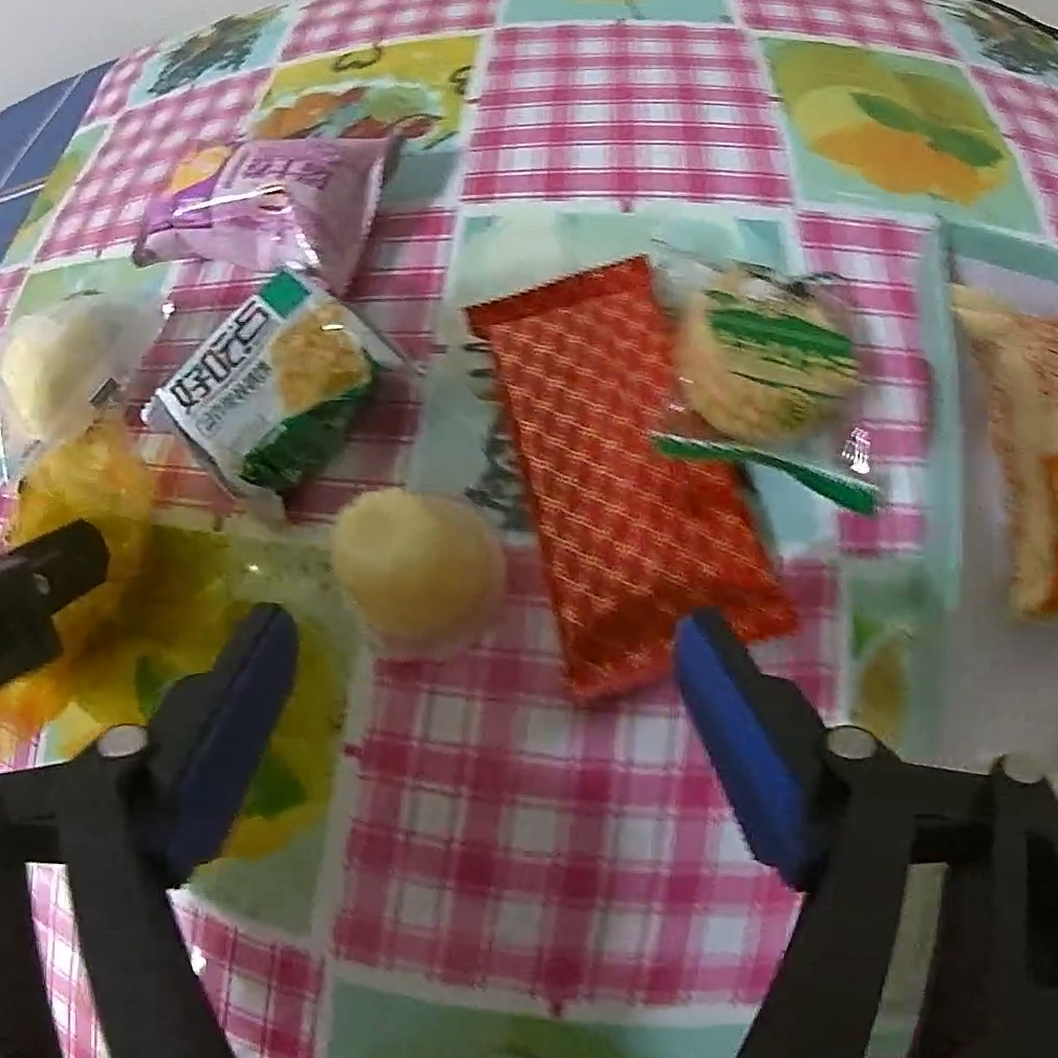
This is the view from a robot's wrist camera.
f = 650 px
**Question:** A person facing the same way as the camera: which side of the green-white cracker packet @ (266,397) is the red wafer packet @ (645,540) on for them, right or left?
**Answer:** right

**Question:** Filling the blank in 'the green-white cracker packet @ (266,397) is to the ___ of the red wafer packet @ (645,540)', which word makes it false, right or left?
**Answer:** right

